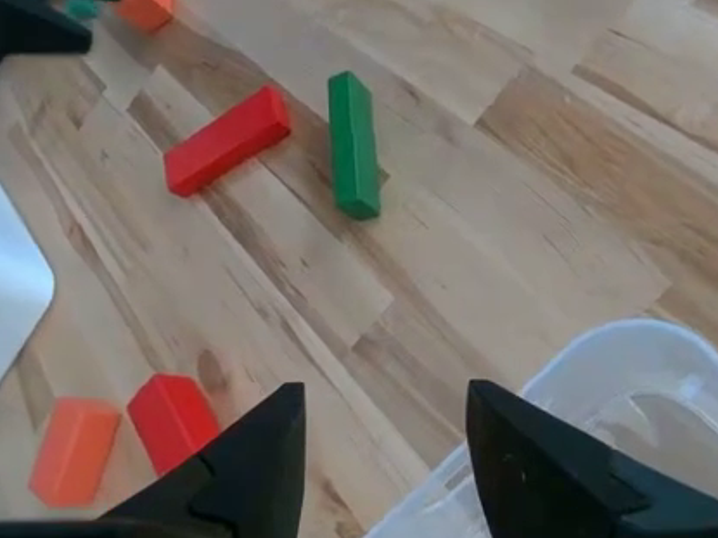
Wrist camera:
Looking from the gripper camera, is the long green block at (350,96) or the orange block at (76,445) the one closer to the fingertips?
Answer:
the long green block
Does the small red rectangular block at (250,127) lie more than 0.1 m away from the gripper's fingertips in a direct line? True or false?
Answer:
true
